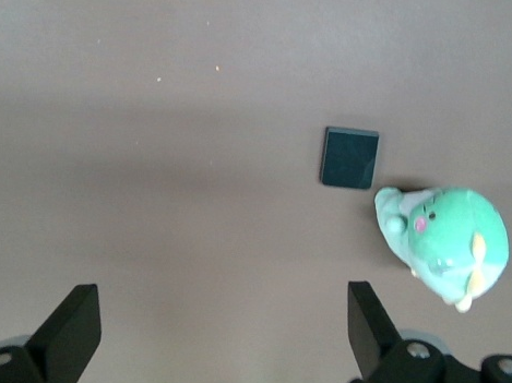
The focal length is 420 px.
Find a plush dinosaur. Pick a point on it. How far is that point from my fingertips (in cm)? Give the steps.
Where the fingertips would meet: pixel (223, 290), depth ≈ 16.4 cm
Plush dinosaur: pixel (447, 232), depth ≈ 44.5 cm
Ahead = object depth − fingertip depth = 44.5 − 16.4 = 28.1 cm
Right of the fingertips ≈ 21.8 cm
Down from the fingertips ≈ 4.2 cm
Straight-line distance = √(ahead² + right² + down²) = √(28.1² + 21.8² + 4.2²) = 35.8 cm
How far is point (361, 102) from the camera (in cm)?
58.9
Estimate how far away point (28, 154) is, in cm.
61.8
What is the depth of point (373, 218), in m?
0.616
